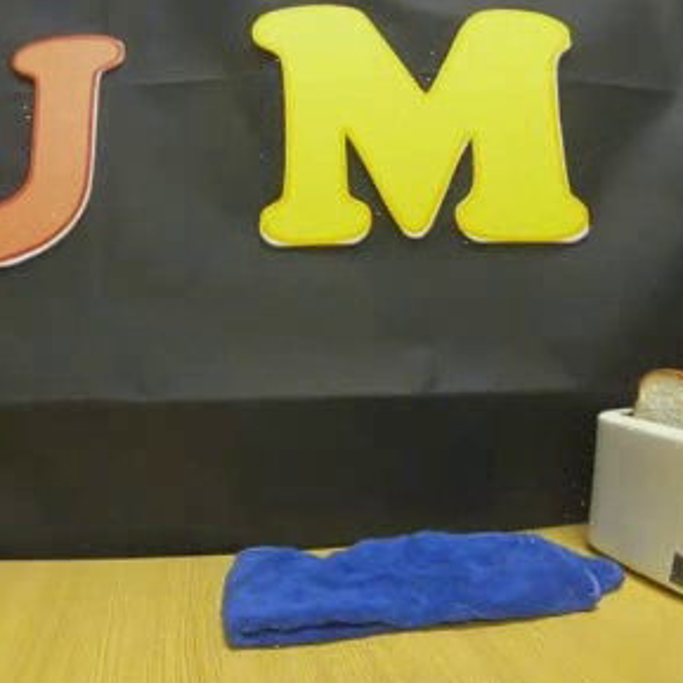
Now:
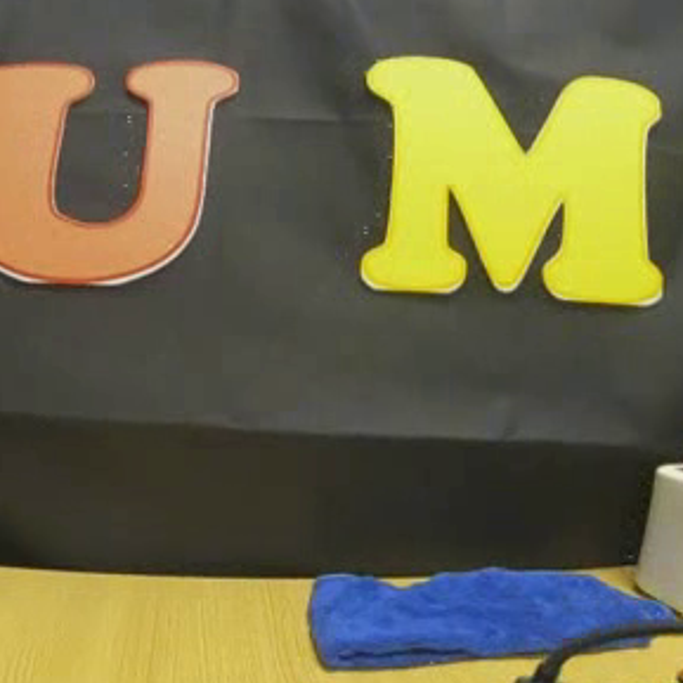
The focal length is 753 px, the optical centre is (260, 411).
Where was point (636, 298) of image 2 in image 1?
[560, 235]
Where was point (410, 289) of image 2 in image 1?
[313, 243]
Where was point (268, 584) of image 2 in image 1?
[187, 563]
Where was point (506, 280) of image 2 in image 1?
[416, 225]
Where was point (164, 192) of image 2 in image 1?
[55, 167]
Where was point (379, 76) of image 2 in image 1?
[265, 30]
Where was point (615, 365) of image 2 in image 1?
[543, 307]
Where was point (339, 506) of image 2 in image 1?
[257, 476]
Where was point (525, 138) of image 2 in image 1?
[424, 78]
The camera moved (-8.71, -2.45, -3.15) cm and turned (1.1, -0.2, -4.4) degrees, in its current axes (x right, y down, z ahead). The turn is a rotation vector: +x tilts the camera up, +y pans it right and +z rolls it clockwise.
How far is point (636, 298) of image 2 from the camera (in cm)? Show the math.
In image 1: (560, 235)
Lens distortion: too large to triangulate
Estimated depth: about 74.7 cm
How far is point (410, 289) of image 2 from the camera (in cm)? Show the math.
In image 1: (313, 243)
Lens distortion: too large to triangulate
Estimated depth: about 76.1 cm
